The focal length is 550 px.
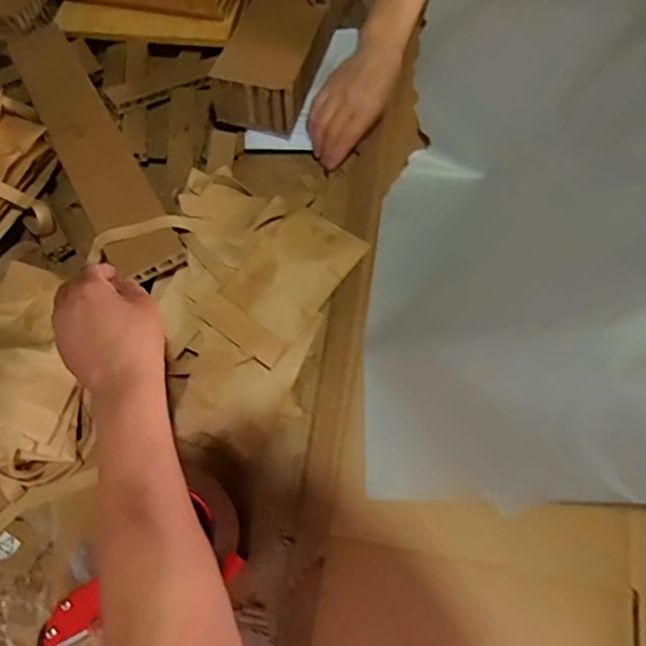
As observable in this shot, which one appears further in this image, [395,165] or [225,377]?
[395,165]

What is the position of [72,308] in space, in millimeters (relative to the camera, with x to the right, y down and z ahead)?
(-188, -11, 411)

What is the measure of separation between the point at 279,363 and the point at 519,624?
1.009 ft

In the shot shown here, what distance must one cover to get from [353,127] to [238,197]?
157 millimetres

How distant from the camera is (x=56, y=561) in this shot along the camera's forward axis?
1.699 feet

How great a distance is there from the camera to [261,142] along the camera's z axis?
695 millimetres

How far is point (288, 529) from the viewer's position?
524mm

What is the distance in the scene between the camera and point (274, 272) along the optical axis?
565mm

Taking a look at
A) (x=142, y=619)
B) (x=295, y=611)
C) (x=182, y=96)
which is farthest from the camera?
(x=182, y=96)

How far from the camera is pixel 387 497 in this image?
493 millimetres

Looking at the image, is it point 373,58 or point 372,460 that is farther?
point 373,58

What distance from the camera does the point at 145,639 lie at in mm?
301

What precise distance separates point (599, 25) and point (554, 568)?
1.738 feet

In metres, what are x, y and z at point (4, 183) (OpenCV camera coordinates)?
(-0.349, -0.153, 0.598)

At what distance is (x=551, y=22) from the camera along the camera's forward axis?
0.605 meters

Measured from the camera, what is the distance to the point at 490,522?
19.42 inches

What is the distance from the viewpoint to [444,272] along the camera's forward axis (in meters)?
0.557

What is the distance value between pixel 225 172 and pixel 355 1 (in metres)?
0.391

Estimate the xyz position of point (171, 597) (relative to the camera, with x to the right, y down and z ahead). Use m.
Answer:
(-0.087, 0.157, 0.314)

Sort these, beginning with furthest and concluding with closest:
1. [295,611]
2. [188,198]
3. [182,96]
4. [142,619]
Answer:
1. [182,96]
2. [188,198]
3. [295,611]
4. [142,619]

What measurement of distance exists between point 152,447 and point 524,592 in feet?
1.107

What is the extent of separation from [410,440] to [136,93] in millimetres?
534

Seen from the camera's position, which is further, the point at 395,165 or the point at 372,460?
the point at 395,165
